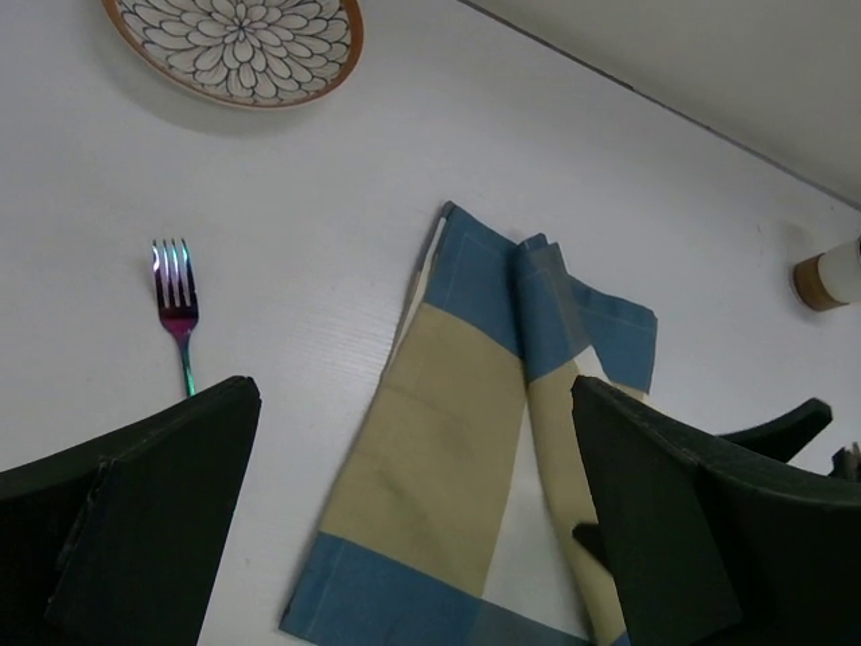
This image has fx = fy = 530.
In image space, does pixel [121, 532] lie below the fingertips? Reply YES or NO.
YES.

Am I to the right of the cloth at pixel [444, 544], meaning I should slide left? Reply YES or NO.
NO.

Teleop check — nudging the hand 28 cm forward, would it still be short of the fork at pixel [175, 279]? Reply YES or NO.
NO.

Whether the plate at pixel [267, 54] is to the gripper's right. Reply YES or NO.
NO.

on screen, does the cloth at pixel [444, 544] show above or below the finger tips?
Below.

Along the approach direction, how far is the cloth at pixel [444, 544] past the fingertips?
4 cm.

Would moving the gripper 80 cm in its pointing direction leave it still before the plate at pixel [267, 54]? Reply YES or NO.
NO.

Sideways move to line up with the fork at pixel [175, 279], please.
18 cm to the left.

